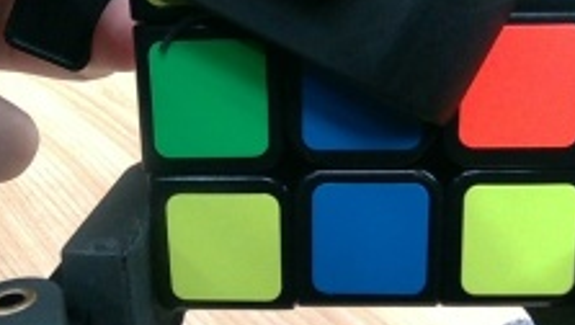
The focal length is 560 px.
Q: i need the depth for point (x=6, y=50)
(A) 5 in
(B) 24 in
(C) 11 in
A: A
Q: i need the depth for point (x=442, y=264)
(A) 5 in
(B) 2 in
(C) 8 in
(D) 3 in
A: D
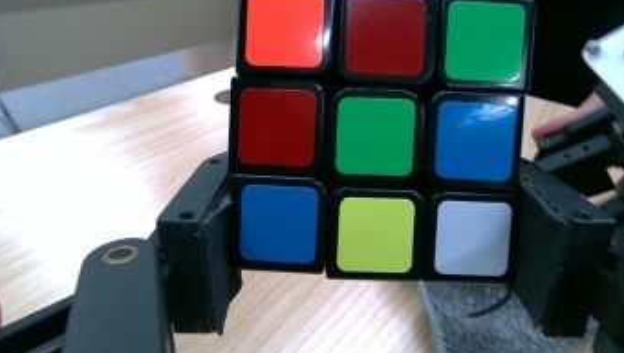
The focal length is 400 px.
Q: i need the depth for point (x=189, y=68)
(A) 72 in
(B) 319 in
(C) 195 in
(D) 119 in
A: A
Q: i need the depth for point (x=277, y=32)
I need it in inches. Round it.
A: 3 in
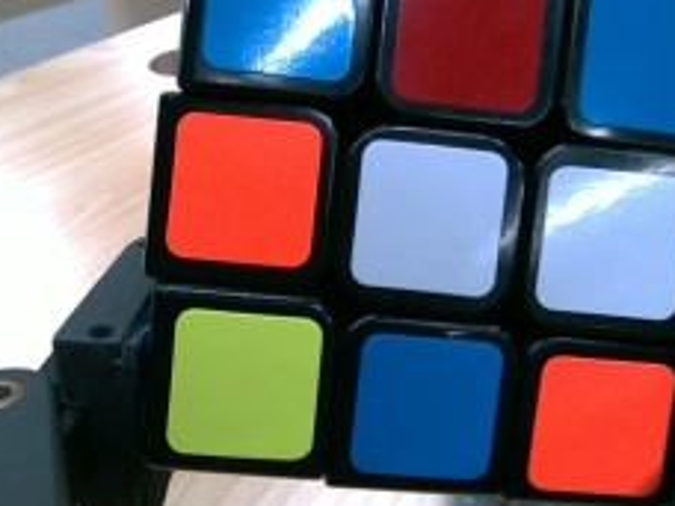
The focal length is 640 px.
Q: i need the depth for point (x=143, y=306)
(A) 16 in
(B) 3 in
(C) 10 in
(D) 6 in
A: B
Q: i need the depth for point (x=16, y=306)
(A) 6 in
(B) 3 in
(C) 18 in
(D) 10 in
A: D
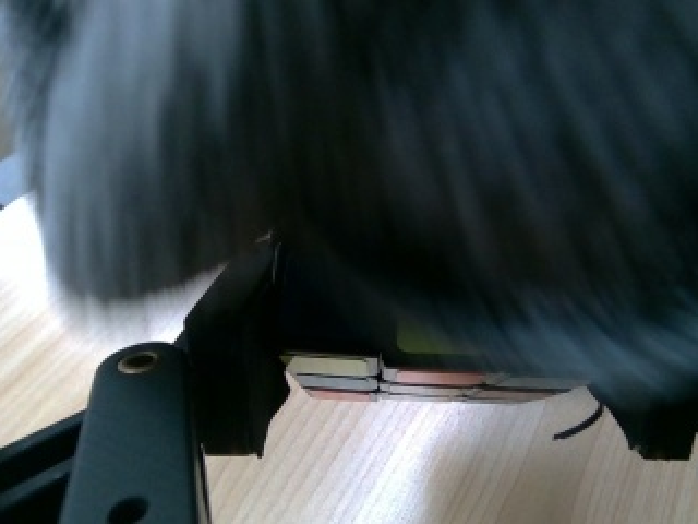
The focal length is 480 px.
Q: i need the depth for point (x=221, y=477)
(A) 4 in
(B) 11 in
(C) 6 in
(D) 8 in
A: D
Q: i need the depth for point (x=317, y=442)
(A) 4 in
(B) 8 in
(C) 16 in
A: B
